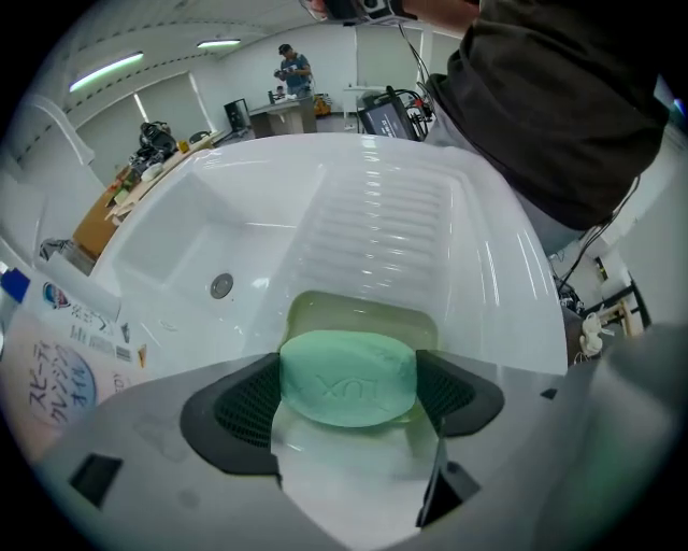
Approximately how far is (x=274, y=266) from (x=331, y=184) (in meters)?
0.177

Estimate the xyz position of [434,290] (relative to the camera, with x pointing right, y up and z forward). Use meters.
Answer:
(0.083, -0.016, 0.143)

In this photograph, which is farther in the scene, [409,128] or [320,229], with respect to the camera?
[409,128]

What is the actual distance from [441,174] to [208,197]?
496 mm

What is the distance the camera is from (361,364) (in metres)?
0.074

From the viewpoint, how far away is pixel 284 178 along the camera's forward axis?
250 millimetres

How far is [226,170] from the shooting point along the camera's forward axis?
25.9 cm

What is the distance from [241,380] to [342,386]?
4.7 cm

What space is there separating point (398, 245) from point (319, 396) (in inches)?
5.74

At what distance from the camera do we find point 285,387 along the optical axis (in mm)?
74

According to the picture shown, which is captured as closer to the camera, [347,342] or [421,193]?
[347,342]

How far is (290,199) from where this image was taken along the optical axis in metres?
0.276

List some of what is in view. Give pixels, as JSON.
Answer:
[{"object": "translucent yellow-green soap dish", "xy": [363, 316]}]

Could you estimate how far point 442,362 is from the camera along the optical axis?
2.50 inches

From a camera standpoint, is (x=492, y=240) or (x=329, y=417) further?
(x=492, y=240)

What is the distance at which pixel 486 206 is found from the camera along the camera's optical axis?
0.491ft

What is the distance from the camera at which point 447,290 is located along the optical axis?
0.141m

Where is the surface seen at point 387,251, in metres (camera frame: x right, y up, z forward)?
(0.041, 0.023, 0.162)
